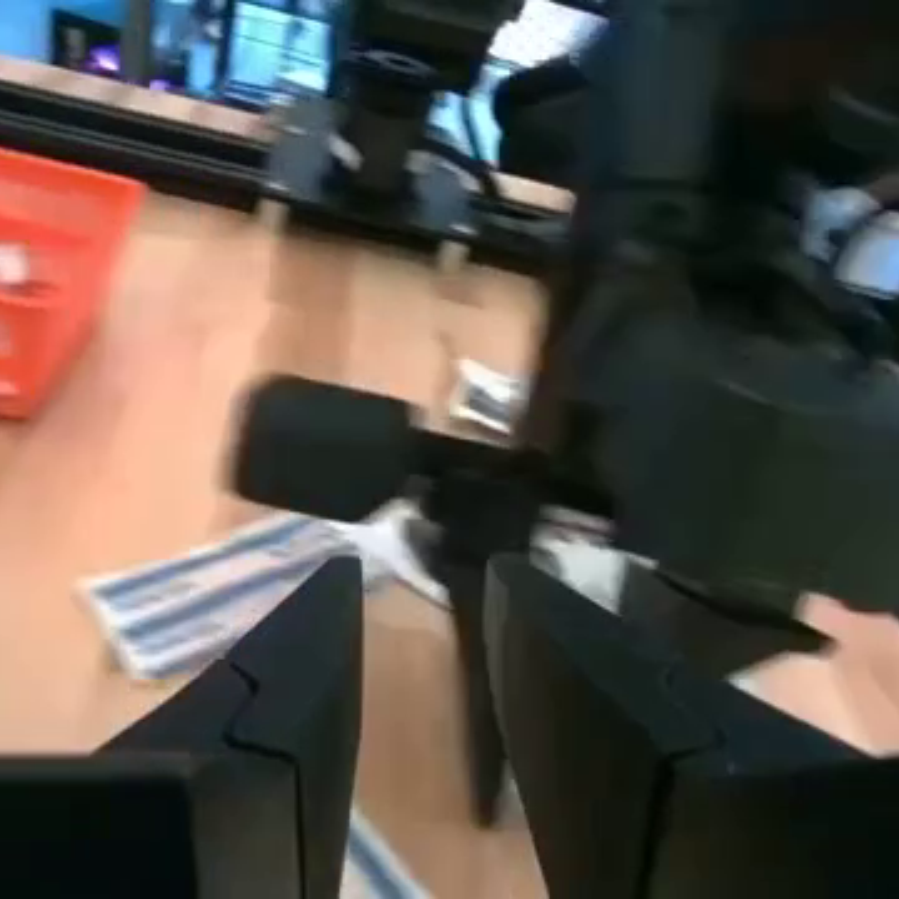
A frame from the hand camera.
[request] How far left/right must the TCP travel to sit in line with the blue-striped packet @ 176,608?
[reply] Left by 64 millimetres.
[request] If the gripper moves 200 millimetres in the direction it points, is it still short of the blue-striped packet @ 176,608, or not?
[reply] No.
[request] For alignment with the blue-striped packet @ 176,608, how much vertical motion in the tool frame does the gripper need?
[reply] Down by 69 millimetres.
